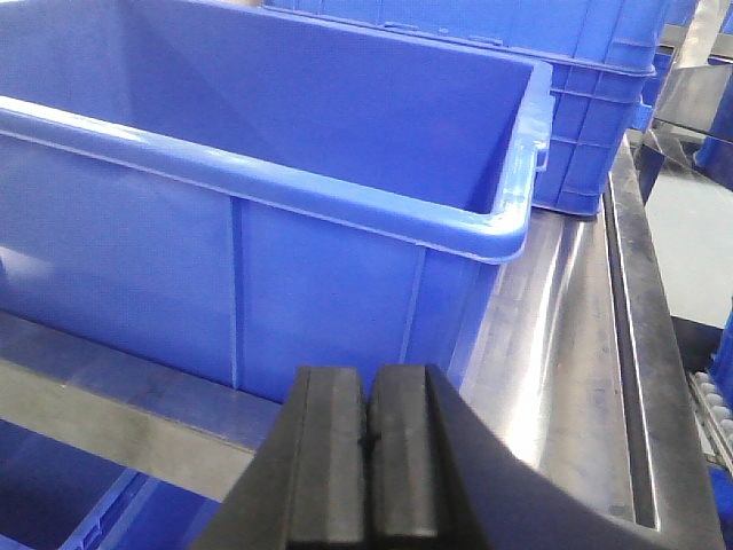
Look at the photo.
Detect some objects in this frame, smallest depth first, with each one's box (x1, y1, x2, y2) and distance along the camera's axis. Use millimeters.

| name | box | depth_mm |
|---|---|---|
| blue plastic bin | [0, 0, 552, 400] | 277 |
| blue plastic bin | [265, 0, 667, 215] | 564 |
| blue plastic crate | [533, 62, 651, 215] | 593 |
| blue plastic bin | [710, 311, 733, 404] | 1004 |

